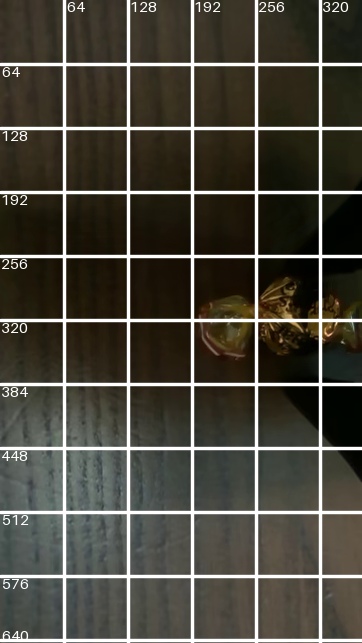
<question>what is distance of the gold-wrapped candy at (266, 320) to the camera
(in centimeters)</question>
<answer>8</answer>
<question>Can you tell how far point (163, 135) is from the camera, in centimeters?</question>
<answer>8</answer>
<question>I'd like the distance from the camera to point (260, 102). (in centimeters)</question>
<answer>9</answer>
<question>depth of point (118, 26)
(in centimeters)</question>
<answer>8</answer>
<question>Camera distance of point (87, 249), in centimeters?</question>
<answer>8</answer>
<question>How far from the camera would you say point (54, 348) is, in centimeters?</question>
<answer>8</answer>
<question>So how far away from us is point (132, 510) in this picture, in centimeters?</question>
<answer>8</answer>
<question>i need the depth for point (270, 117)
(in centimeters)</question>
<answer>9</answer>
